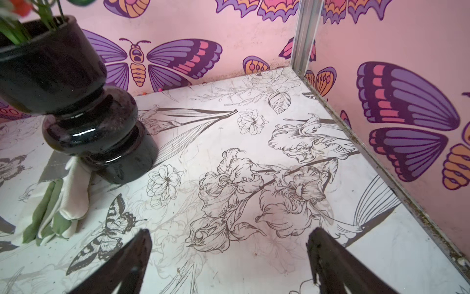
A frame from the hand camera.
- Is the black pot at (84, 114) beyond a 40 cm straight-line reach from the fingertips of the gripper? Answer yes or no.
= no
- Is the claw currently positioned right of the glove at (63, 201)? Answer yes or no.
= yes
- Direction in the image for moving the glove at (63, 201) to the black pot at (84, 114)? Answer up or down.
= up
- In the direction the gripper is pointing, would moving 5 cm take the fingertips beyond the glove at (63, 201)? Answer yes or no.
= no
